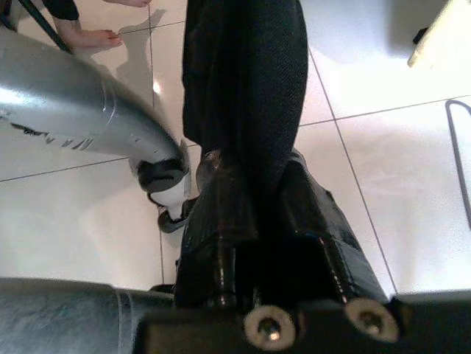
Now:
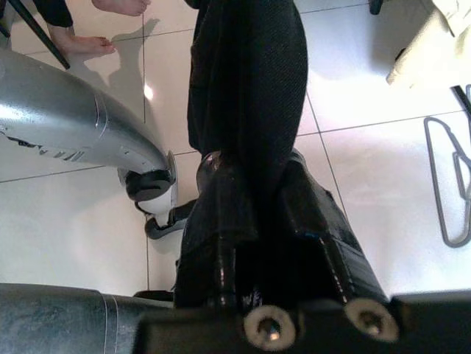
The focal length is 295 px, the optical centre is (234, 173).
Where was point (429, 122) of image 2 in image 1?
[451, 105]
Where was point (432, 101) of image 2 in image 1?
[454, 83]
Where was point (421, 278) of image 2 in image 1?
[446, 269]
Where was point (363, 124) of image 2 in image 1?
[380, 109]
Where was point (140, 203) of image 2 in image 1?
[152, 195]
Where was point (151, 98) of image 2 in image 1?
[160, 90]
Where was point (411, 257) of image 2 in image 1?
[435, 247]
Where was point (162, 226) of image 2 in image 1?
[175, 219]
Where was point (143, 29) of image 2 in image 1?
[150, 20]
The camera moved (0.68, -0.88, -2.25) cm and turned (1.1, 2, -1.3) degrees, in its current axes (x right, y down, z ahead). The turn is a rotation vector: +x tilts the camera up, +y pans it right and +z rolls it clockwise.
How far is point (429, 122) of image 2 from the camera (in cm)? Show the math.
In image 1: (451, 105)
Lens distortion: small
With the camera's turn undone = (451, 105) rotated by (-1.1, -2, 1.3) degrees = (436, 117)
Disparity in x = 436 - 429 = 7 px, too small to triangulate
Depth ≈ 88.3 cm
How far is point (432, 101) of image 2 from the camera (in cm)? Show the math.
In image 1: (454, 83)
Lens distortion: small
With the camera's turn undone = (454, 83) rotated by (-1.1, -2, 1.3) degrees = (439, 96)
Disparity in x = 439 - 432 = 7 px, too small to triangulate
Depth ≈ 91.3 cm
